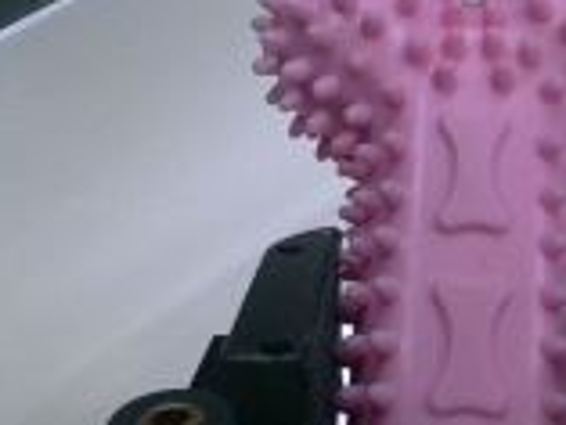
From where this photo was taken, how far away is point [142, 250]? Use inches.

10.4 in

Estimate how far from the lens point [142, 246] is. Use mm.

262 mm

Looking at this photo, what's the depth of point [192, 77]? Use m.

0.230 m

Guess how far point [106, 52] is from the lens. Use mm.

205 mm

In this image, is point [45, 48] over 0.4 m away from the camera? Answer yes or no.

no

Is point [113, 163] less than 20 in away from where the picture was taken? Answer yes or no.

yes

